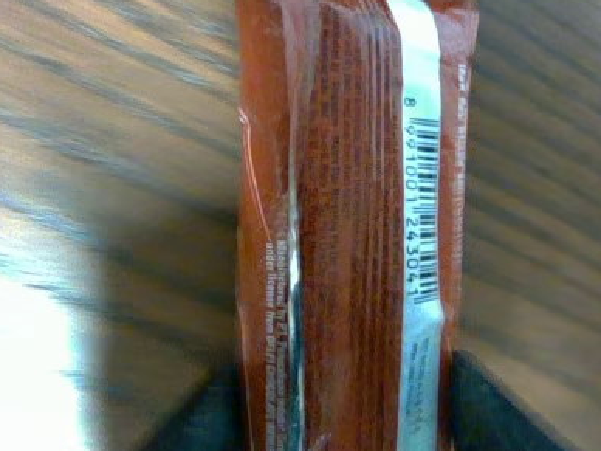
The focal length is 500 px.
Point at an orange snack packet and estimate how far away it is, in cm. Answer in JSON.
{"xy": [357, 11], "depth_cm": 7.7}
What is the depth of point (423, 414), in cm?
8.3
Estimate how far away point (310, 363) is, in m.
0.078
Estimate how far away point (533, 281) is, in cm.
12.2
